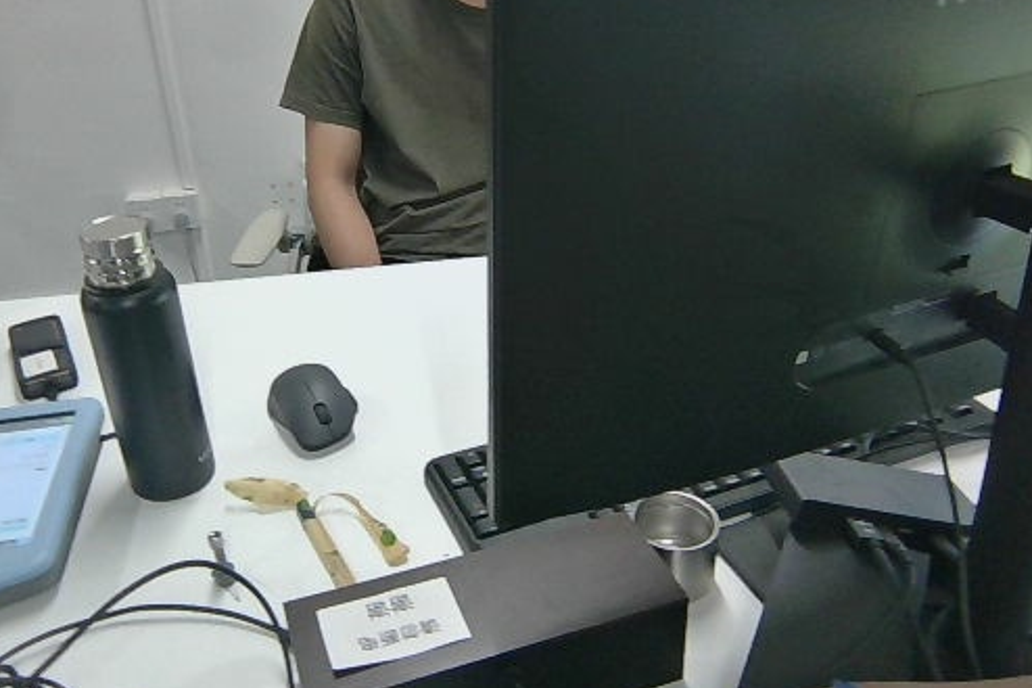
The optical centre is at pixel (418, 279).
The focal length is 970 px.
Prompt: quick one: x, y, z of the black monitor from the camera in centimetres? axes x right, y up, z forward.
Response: (15.5, 8.5, 43.2)

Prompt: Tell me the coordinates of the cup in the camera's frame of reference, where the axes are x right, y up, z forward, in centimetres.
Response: (17.7, -16.5, 65.7)

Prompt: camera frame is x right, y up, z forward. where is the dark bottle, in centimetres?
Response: (-20.7, -1.4, 69.4)

